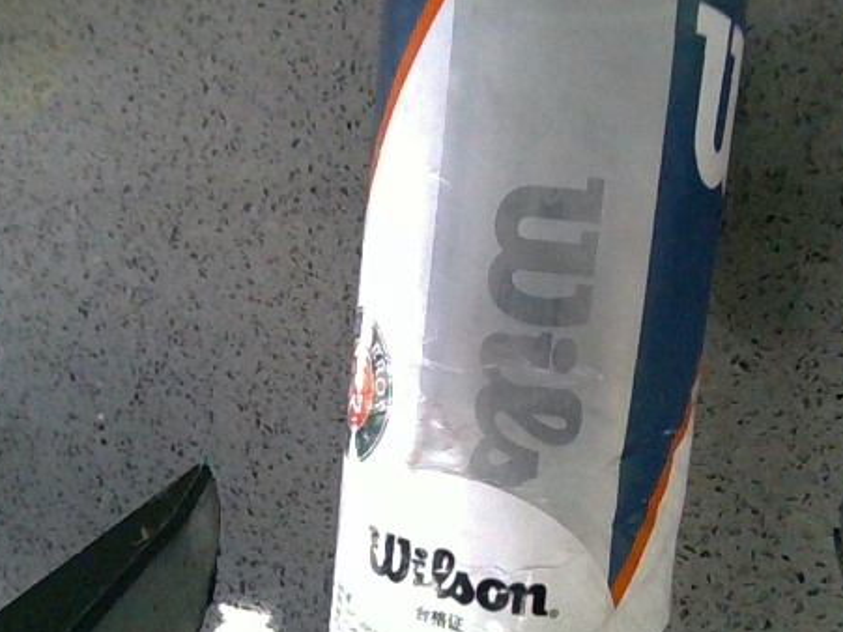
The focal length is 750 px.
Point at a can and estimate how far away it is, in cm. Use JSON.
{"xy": [535, 335], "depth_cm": 11.9}
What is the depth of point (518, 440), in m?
0.121
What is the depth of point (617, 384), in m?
0.121
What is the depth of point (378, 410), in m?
0.132
